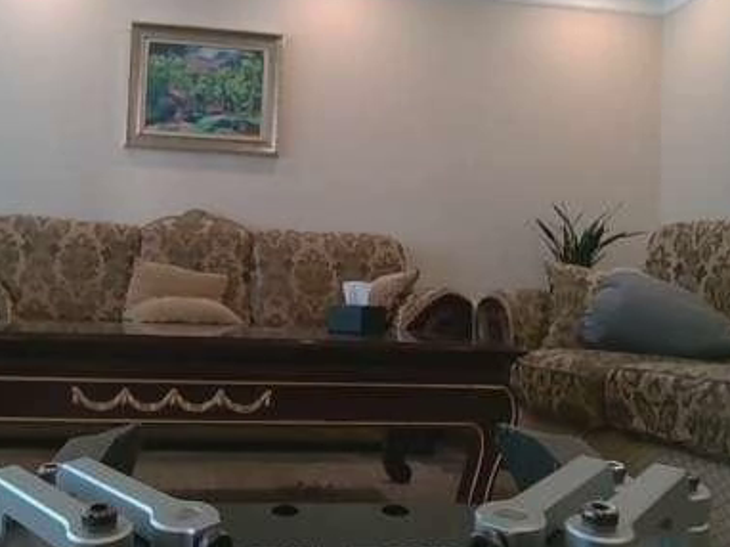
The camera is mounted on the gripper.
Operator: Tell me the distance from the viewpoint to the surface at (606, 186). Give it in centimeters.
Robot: 441.4cm.
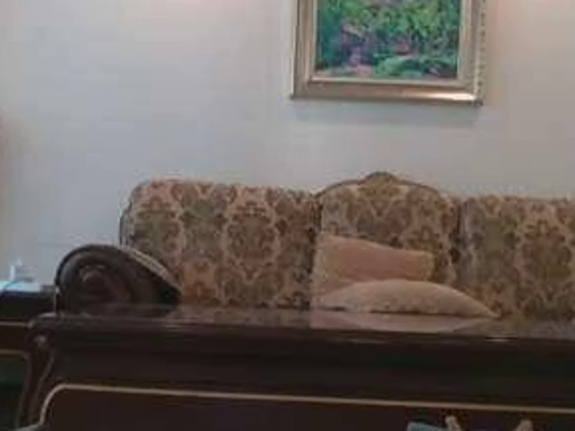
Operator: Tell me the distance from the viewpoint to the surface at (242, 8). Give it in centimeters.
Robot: 344.9cm.
